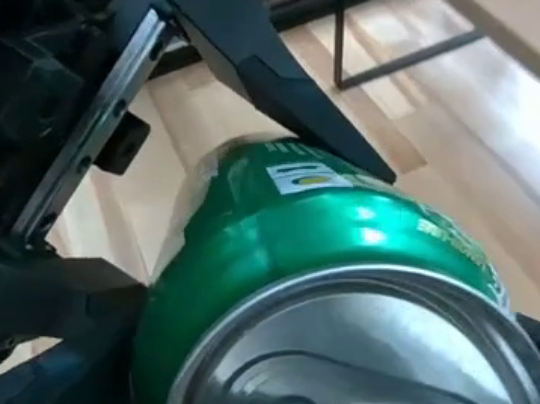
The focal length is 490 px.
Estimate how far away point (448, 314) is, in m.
0.07
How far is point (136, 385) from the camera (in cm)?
7.8
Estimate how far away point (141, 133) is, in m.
0.18
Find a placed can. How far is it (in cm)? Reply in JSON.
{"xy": [343, 389], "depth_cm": 6.5}
